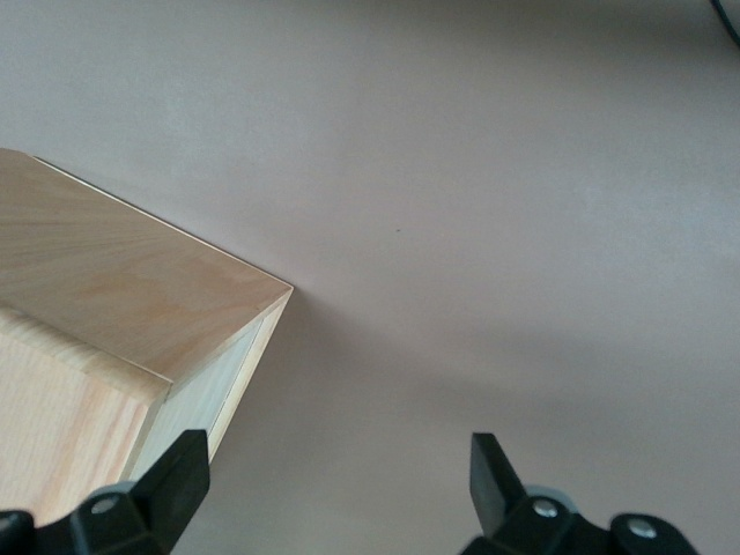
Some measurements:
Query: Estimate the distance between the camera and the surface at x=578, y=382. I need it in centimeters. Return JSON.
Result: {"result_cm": 53.2}
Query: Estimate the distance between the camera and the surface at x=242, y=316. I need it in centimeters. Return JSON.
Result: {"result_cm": 37.6}
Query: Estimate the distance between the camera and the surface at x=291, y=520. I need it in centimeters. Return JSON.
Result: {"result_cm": 58.6}
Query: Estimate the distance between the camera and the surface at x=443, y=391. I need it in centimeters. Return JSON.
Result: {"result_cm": 54.2}
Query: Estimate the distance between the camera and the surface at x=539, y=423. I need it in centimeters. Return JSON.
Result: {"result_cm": 54.6}
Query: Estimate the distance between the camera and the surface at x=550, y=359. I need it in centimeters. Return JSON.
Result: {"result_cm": 52.9}
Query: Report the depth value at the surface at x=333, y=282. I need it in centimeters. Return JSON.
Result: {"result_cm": 52.4}
